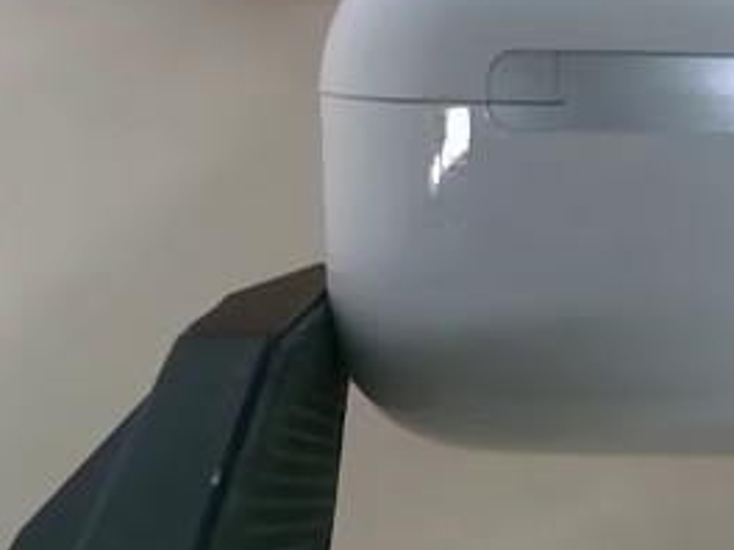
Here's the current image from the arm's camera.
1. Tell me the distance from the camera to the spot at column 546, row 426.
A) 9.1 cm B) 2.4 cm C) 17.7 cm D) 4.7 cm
A
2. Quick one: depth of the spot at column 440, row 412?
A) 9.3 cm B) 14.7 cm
A
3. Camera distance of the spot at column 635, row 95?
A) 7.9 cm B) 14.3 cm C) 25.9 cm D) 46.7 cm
A
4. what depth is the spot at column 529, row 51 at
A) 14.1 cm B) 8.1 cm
B
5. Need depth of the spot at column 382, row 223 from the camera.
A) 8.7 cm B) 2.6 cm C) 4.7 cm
A
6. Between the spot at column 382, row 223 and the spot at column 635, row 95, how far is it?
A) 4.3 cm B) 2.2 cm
B
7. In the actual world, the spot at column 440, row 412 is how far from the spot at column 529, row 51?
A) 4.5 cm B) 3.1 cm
B
